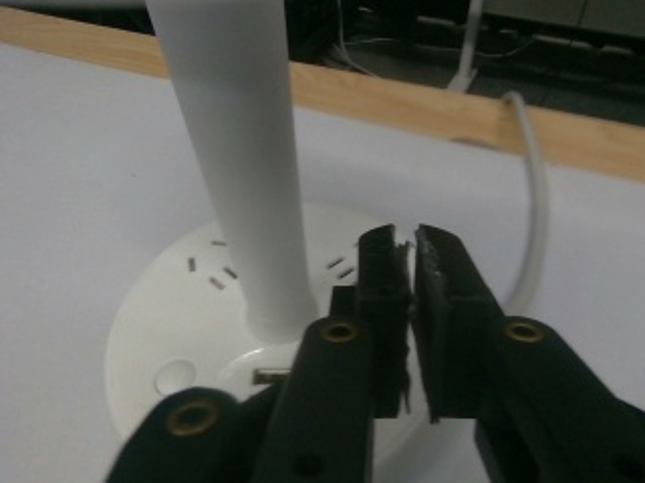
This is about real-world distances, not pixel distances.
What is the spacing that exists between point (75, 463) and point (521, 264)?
19.2cm

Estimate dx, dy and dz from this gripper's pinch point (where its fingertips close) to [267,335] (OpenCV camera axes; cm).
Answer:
(-3.7, 2.4, 3.2)

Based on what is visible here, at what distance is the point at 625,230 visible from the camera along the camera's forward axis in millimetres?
211

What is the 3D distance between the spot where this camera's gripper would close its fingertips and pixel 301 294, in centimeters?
3.7

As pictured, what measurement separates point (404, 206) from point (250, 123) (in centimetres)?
15.1

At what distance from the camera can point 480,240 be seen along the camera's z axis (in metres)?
0.211

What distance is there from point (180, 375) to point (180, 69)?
9.4 cm

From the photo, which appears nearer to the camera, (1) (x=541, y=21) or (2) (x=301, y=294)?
(2) (x=301, y=294)

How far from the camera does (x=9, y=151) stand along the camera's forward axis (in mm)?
278

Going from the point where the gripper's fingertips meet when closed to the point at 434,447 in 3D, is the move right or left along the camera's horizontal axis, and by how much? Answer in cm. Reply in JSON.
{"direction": "right", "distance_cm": 1.9}

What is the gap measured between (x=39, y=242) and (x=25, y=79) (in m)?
0.186

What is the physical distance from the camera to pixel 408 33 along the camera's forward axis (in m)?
1.957

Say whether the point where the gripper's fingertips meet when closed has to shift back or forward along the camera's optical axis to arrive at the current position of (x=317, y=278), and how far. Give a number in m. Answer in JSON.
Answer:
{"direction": "forward", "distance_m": 0.050}

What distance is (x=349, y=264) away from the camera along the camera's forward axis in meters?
0.165

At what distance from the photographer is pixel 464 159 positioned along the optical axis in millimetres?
255

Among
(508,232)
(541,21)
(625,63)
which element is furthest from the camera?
(625,63)

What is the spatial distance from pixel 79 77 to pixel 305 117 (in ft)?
0.590

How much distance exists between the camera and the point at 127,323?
15.4 centimetres

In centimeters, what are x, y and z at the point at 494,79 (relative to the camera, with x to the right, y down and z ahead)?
(70.4, -66.3, 172.7)

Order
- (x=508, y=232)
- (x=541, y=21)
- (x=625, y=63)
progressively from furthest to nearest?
(x=625, y=63) → (x=541, y=21) → (x=508, y=232)

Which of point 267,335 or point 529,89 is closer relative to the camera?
point 267,335

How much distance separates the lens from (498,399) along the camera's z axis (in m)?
0.063

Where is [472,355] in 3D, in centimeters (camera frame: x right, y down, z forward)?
(2.5, 1.9, 7.2)

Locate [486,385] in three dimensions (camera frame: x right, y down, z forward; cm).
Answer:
(2.6, 2.3, 6.8)

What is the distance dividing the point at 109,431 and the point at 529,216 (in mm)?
208

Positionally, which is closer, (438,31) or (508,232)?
(508,232)

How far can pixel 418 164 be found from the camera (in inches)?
10.03
